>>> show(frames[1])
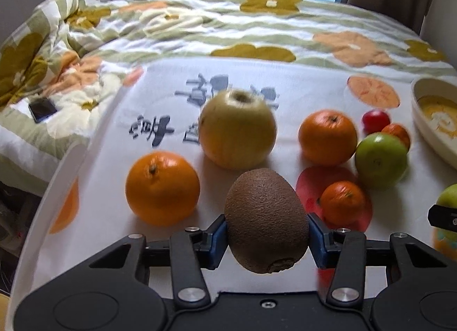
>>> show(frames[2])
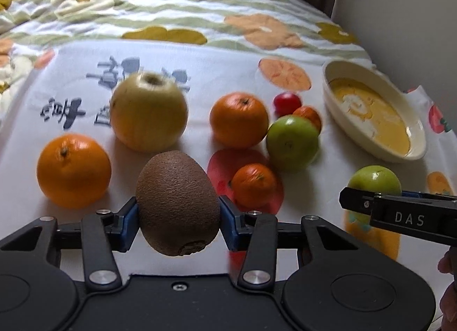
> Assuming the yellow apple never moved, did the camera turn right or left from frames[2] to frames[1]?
left
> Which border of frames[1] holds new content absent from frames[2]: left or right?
left
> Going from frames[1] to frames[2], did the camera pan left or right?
right
